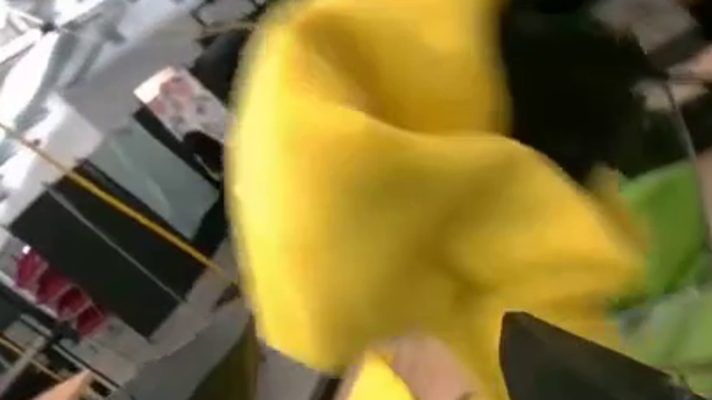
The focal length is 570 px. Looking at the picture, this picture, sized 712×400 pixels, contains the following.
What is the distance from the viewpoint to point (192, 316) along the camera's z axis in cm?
421.9

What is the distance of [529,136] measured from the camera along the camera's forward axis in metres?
0.167

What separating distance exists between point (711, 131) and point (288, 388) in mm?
2637

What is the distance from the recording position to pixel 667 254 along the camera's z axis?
0.363m

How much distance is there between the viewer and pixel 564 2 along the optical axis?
166 mm

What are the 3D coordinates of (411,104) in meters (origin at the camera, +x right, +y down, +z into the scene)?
(0.014, -0.023, 0.143)

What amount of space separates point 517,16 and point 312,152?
0.078 metres

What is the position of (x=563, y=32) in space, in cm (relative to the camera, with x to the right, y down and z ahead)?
(5.7, -4.6, 16.1)

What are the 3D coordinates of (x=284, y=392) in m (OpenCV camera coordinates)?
(-0.367, 0.985, 2.859)

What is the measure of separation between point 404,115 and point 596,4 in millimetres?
69

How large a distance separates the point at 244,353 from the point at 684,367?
0.333 meters

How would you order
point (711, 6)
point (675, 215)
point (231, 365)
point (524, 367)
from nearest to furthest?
point (231, 365) < point (524, 367) < point (711, 6) < point (675, 215)

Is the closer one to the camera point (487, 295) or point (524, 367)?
point (524, 367)

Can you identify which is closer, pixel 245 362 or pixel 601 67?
pixel 245 362

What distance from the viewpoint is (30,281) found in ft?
12.564

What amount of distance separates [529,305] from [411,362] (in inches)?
18.05

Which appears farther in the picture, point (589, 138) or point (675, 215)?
point (675, 215)

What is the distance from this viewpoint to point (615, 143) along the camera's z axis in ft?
0.567

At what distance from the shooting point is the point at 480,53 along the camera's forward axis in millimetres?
148

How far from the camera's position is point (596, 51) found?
16.4cm

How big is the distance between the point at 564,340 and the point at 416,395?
47.7 centimetres

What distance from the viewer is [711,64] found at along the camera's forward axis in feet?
1.731

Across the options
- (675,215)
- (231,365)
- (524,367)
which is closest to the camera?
(231,365)
